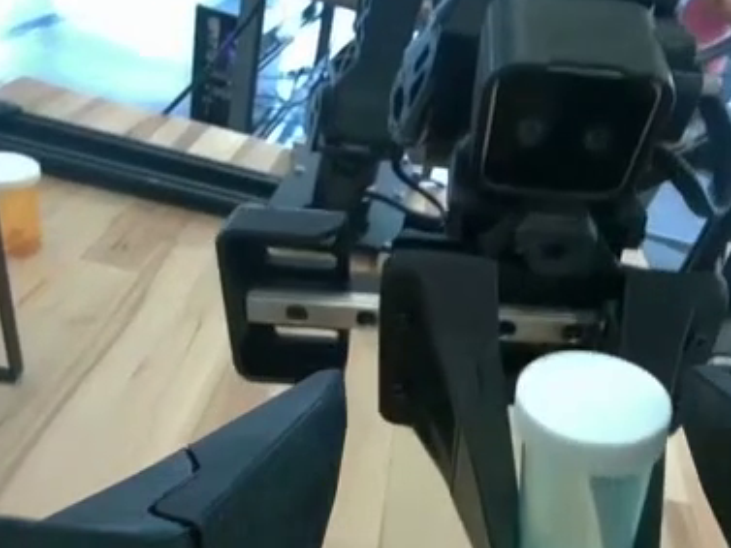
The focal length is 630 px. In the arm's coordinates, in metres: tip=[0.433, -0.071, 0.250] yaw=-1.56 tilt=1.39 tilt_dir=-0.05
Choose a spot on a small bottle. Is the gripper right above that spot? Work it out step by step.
Small bottle: pixel (590, 397)
Spot straight below the gripper: (514, 396)
Gap right in the picture ≈ 0.012 m
Gap up in the picture ≈ -0.002 m
Picture right, in the arm's axes = (cos(yaw), sin(yaw)) = (cos(-1.56), sin(-1.56)) = (0.011, -1.000)
Picture up, in the arm's axes = (-sin(yaw), cos(yaw)) = (1.000, 0.011)
Move = gap right · picture right + gap up · picture up = 0.012 · (0.011, -1.000) + (-0.002) · (1.000, 0.011) = (-0.002, -0.012) m
New position = tip + move = (0.433, -0.071) + (-0.002, -0.012) = (0.431, -0.083) m
Distance to move = √((-0.002)² + (-0.012)²) = 0.012 m
Lined up (within 0.02 m)? 0.012 < 0.02, so yes
